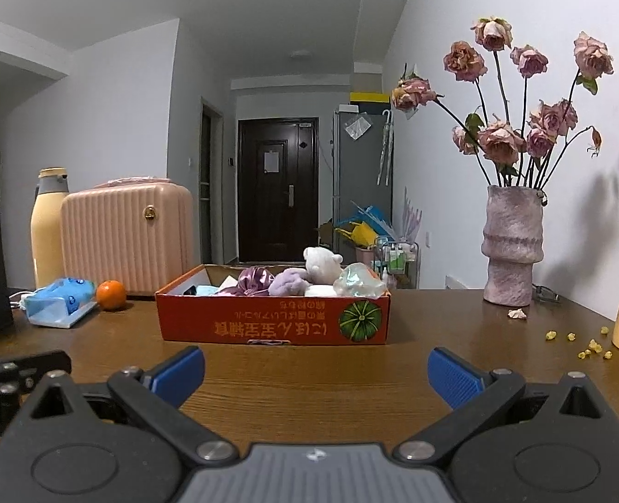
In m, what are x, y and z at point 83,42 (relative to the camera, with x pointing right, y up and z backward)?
(-2.339, 2.194, -2.487)

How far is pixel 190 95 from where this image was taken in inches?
122.93

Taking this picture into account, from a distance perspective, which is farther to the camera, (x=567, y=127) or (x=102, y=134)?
(x=102, y=134)

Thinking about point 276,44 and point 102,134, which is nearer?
point 102,134

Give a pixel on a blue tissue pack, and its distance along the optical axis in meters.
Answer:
(58, 303), 0.469 meters

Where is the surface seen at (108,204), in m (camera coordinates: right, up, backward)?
(-0.418, 0.101, -0.625)

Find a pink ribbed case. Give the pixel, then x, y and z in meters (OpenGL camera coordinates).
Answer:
[128,238], at (-0.371, 0.030, -0.635)

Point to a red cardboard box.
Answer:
[271,321]

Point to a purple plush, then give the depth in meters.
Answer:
(288, 283), 0.495 meters

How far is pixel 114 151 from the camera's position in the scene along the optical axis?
2727mm

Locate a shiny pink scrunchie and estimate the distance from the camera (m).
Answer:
(255, 280), 0.549 m

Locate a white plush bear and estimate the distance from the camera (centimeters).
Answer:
(322, 264), 53.2 centimeters

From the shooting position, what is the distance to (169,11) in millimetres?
2346

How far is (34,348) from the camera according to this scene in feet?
1.26

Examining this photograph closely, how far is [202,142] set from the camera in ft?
12.29

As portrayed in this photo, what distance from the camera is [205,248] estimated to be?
4.03 meters

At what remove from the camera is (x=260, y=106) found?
187.73 inches

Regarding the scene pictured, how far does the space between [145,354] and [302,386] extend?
8.89 inches

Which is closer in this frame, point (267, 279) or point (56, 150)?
point (267, 279)

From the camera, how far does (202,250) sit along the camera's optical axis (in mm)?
3923

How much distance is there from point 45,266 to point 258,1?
282.5 cm

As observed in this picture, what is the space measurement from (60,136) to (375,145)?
3.22 m

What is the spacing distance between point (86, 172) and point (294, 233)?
10.043ft
